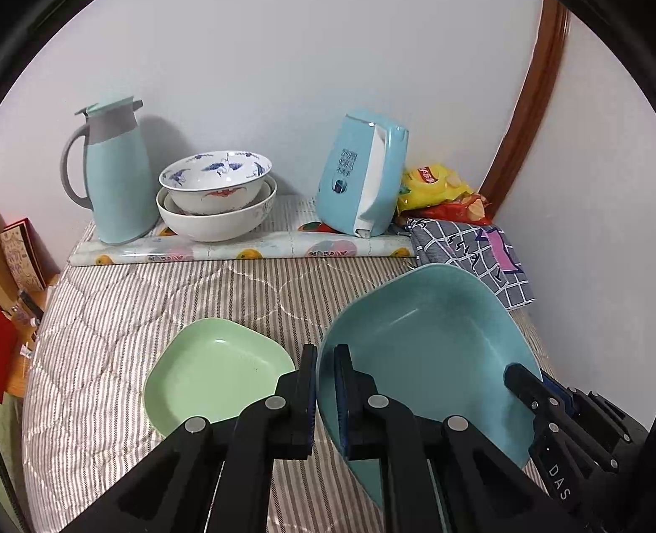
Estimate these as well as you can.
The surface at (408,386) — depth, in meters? 0.132 m
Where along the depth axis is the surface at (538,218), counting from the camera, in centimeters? 48.9 cm
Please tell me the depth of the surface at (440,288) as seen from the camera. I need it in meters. 0.154 m
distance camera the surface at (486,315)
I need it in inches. 5.9 in
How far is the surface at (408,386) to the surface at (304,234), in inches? 12.3 in
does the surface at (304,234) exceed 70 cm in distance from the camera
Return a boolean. False
